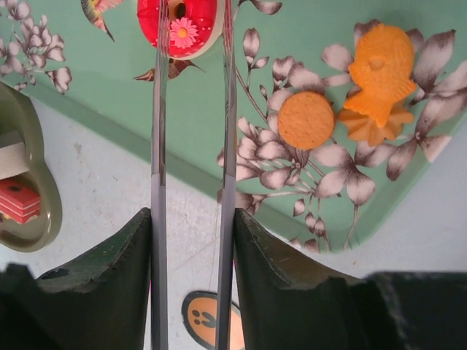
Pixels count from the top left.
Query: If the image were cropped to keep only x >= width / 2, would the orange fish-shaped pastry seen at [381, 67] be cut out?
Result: no
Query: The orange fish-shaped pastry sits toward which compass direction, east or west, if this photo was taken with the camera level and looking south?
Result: west
